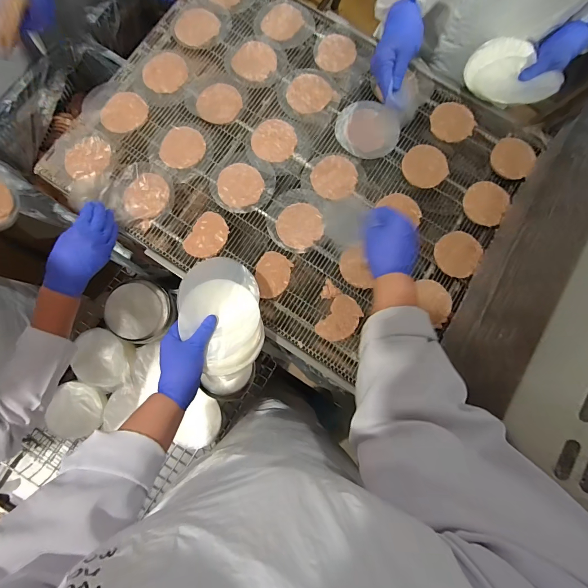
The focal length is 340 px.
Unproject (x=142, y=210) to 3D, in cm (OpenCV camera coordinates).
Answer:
(-27.9, -15.4, 57.8)

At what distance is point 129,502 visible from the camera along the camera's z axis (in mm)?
345

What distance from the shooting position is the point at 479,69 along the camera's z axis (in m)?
0.64

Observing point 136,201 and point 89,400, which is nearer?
point 136,201

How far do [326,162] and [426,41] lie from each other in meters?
0.40

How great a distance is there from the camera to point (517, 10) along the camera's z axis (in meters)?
0.61

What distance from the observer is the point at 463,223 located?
67.6 cm

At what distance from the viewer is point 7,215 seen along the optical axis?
0.58 metres

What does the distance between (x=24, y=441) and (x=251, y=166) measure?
0.81 metres

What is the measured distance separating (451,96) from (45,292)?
0.84 metres

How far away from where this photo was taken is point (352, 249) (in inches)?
23.17

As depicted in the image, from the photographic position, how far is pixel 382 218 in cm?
52.3

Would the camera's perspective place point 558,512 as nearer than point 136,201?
Yes

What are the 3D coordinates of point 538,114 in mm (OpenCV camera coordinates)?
(1425, -1076, 2160)

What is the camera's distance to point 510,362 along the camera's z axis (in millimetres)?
429

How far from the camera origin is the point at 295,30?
2.232 feet

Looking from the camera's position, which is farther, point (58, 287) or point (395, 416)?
point (58, 287)

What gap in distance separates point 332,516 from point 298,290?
409mm

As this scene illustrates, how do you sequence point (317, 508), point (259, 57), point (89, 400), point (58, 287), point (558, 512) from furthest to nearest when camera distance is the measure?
point (89, 400), point (259, 57), point (58, 287), point (558, 512), point (317, 508)

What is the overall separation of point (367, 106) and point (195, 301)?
20.21 inches

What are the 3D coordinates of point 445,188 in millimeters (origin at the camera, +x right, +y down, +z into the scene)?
(279, -202, 669)

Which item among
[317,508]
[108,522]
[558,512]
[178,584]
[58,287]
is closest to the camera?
[178,584]

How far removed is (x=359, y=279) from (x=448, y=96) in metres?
0.44
